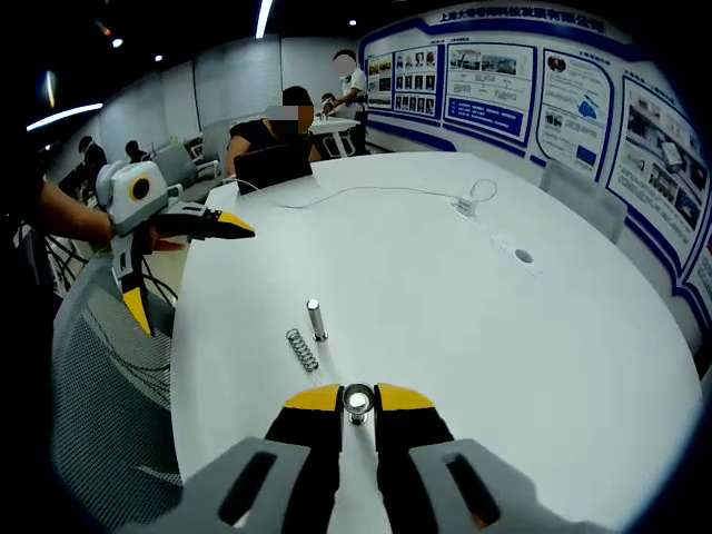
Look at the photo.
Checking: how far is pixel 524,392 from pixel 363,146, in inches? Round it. 103 inches.
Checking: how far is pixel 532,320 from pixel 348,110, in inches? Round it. 114 inches.
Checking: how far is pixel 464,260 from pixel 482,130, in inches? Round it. 94 inches.
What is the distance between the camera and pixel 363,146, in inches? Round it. 90 inches.
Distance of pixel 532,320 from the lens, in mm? 261 millimeters.
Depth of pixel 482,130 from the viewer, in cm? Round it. 185 centimeters.
